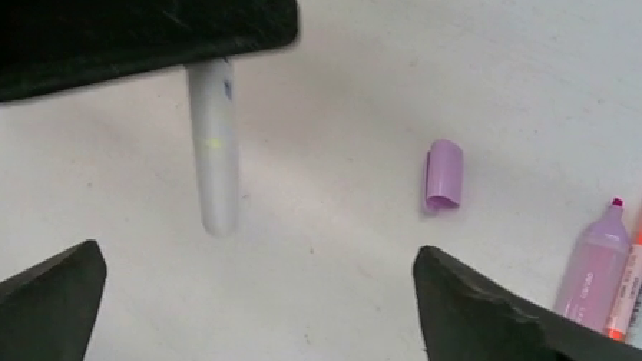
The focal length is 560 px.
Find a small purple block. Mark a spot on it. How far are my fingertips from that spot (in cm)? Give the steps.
Where the fingertips would meet: at (257, 260), depth ~ 14.9 cm
Small purple block: at (444, 171), depth ~ 33.6 cm
Ahead = object depth - fingertip depth = 33.6 - 14.9 = 18.7 cm
Right of the fingertips ~ 10.4 cm
Down from the fingertips ~ -3.2 cm
Straight-line distance = sqrt(ahead**2 + right**2 + down**2) = sqrt(18.7**2 + 10.4**2 + (-3.2)**2) = 21.6 cm
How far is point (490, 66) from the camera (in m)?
0.37
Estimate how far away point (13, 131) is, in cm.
52.1
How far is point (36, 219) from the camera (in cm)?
46.5
